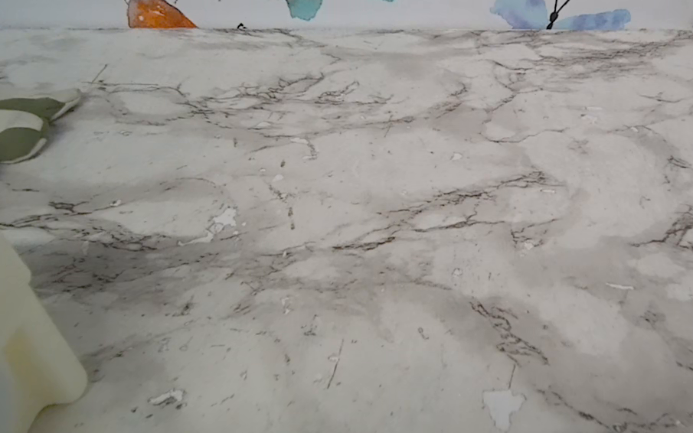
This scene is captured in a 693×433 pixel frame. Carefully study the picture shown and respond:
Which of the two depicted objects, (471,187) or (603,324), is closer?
(603,324)

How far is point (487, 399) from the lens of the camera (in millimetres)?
198

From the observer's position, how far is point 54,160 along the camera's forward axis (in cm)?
33.9

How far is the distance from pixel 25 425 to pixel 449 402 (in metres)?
0.15

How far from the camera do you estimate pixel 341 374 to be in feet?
0.71

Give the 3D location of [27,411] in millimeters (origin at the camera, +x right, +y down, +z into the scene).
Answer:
(-105, 62, 216)

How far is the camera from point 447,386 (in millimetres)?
205

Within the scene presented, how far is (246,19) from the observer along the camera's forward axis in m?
0.48

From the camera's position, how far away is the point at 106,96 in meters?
0.39

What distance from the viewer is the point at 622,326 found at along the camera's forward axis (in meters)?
0.21

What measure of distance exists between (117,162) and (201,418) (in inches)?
6.77

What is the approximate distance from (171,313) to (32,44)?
0.30 meters

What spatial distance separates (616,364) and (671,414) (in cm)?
2.6

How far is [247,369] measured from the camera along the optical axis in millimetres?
225

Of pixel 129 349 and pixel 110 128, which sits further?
pixel 110 128

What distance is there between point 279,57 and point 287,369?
0.26 metres

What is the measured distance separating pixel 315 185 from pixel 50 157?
0.501 ft

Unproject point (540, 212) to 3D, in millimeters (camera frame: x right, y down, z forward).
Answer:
(106, -2, 265)

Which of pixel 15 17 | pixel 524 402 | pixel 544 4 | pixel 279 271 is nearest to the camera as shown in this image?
pixel 524 402

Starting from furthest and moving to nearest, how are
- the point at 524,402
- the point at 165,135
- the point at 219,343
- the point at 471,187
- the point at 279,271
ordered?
the point at 165,135, the point at 471,187, the point at 279,271, the point at 219,343, the point at 524,402

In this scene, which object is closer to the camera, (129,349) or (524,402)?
(524,402)

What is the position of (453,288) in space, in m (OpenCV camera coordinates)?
(0.051, 0.031, 0.238)

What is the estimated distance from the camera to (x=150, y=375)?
0.756 feet
